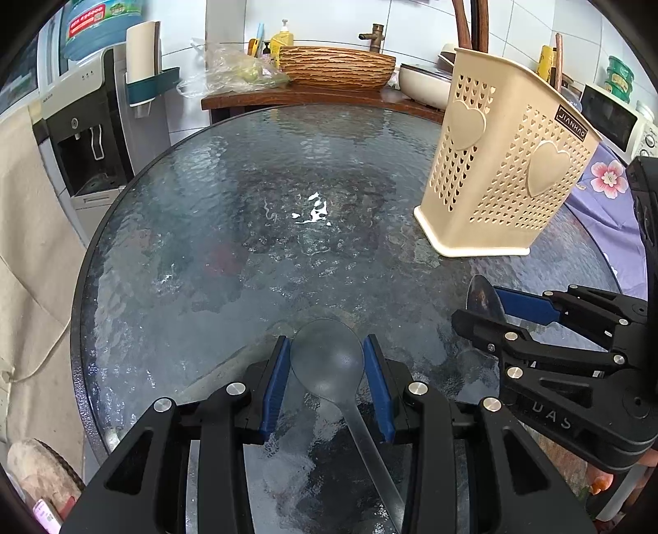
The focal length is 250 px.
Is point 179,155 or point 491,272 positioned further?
point 179,155

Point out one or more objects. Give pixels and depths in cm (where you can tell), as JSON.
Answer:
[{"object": "translucent grey spoon", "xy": [327, 362], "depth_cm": 12.5}, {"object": "glass table", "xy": [206, 247]}]

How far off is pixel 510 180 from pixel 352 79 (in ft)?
2.18

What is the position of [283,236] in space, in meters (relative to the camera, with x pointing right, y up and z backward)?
(-0.035, 0.030, -0.189)

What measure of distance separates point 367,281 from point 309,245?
51 millimetres

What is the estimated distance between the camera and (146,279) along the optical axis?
5.93 inches

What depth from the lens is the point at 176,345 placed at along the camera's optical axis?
126mm

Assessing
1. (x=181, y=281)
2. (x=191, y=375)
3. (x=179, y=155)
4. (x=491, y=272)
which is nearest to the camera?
(x=191, y=375)

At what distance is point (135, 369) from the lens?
0.11 meters

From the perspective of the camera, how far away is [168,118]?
605 mm

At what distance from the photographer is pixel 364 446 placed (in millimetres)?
104

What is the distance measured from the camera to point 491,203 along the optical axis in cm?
15.0

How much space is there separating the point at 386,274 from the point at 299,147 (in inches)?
8.69

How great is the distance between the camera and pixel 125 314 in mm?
131

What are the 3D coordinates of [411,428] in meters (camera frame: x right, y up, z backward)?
(0.025, -0.046, -0.063)

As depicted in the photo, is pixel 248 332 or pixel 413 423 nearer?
pixel 413 423

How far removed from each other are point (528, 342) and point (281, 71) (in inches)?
33.77

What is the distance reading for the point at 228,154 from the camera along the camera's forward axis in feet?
0.90
